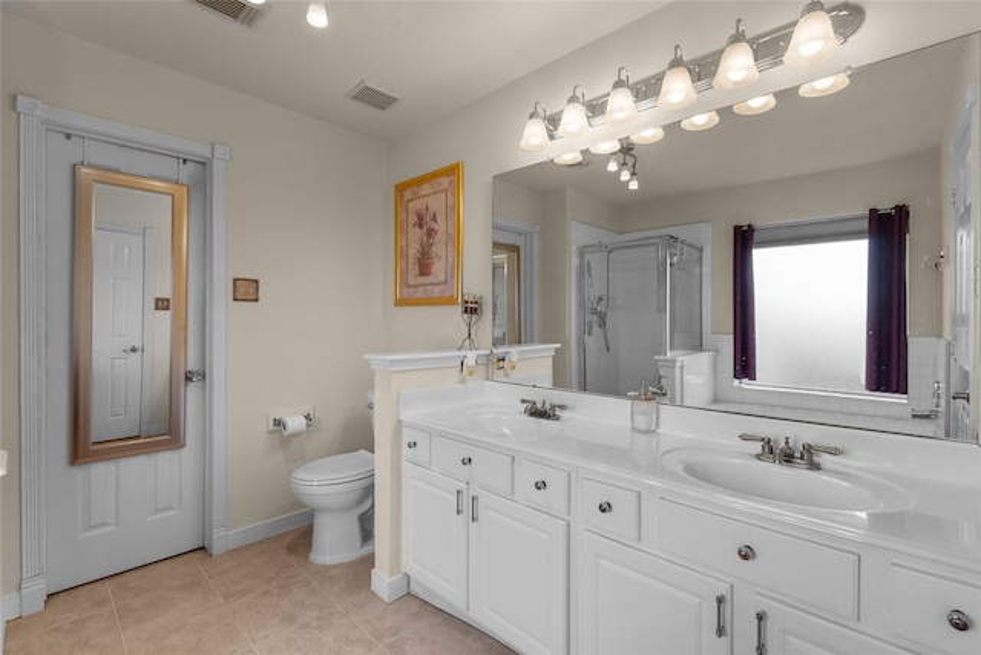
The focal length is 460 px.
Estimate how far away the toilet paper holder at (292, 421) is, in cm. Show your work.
Edges: (271, 426), (312, 421)
True span ~ 25.2 cm
Span in the image = sqrt((312 - 271)**2 + (426 - 421)**2) = 41 px
Distance = focal length * true span / span in the image = 460 * 25.2 / 41 = 282.7 cm
